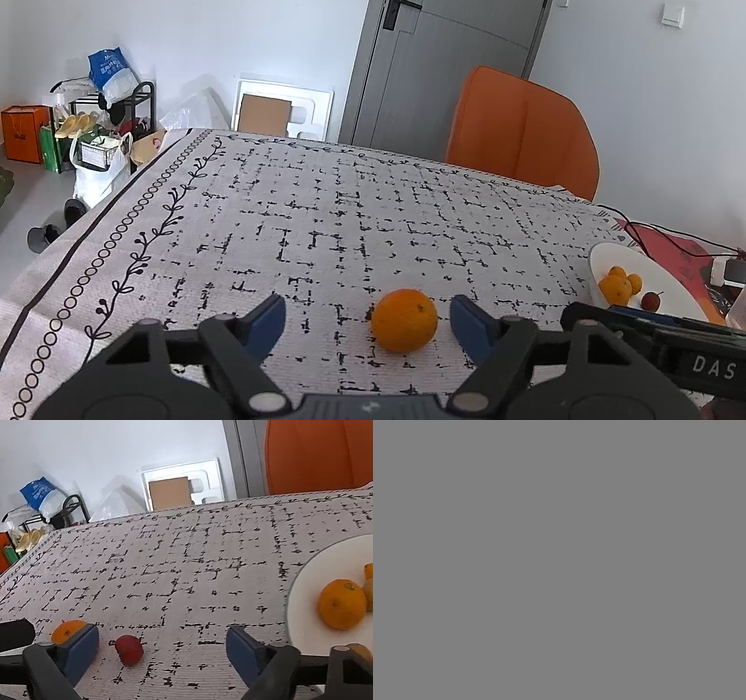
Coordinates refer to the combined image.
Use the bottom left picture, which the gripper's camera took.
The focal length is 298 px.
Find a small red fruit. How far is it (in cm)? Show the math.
Position in the image: (129, 649)
Opposite edges: (123, 634), (136, 665)
Size in pixels = √((136 − 123)² + (665 − 634)²) = 34 px
Physical size ≈ 2.7 cm
Depth = focal length × physical size ÷ size in pixels = 298 × 2.7 ÷ 34 = 23.7 cm
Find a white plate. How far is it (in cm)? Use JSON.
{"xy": [312, 567], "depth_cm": 21.9}
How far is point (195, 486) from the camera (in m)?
1.687
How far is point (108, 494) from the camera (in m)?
1.890
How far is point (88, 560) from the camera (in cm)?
41.9
